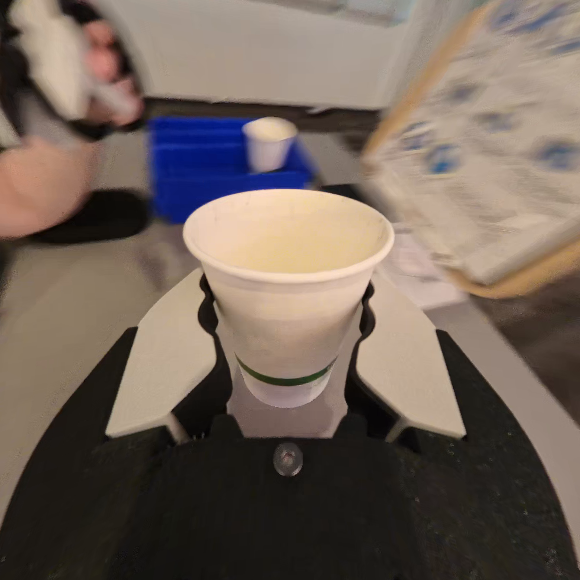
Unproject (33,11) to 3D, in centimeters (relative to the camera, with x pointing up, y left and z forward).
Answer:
(16.8, 15.5, 14.7)

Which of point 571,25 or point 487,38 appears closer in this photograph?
point 571,25

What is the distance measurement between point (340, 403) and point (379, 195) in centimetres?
53.9

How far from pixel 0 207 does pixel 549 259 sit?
0.672 metres

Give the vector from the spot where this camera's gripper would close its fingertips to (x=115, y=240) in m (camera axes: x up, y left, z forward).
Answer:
(0.076, 0.307, 0.286)

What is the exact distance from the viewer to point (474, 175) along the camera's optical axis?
311 mm

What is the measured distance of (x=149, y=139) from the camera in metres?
0.488

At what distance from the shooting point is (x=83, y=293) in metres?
0.365

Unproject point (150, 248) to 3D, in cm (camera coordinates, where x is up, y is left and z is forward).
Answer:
(7.3, 24.6, 43.1)

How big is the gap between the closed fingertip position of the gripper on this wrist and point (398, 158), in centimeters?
36.7

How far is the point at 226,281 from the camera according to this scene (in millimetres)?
85

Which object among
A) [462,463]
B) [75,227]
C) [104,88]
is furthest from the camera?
[75,227]

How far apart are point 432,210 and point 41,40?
0.406m

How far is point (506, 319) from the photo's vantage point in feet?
4.762

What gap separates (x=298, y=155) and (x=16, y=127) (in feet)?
1.427

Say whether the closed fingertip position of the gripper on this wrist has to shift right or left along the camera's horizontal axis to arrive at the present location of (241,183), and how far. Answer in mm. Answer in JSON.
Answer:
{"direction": "left", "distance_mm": 86}

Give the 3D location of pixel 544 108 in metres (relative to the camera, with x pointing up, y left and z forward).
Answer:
(0.196, -0.274, 0.262)

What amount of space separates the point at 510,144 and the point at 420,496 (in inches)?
15.47

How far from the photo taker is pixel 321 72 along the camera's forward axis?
2548 millimetres

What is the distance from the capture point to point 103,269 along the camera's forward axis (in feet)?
1.288

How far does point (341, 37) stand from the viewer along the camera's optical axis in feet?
7.820

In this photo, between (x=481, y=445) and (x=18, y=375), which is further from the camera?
(x=18, y=375)

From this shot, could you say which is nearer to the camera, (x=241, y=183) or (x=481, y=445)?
(x=481, y=445)

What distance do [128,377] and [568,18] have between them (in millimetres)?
487

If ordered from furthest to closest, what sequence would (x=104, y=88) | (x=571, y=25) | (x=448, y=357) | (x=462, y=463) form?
(x=571, y=25) > (x=104, y=88) > (x=448, y=357) > (x=462, y=463)

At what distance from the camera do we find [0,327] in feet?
1.050

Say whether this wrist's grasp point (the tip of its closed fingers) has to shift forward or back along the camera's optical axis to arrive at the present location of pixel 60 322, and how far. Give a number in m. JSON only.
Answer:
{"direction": "forward", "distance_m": 0.193}
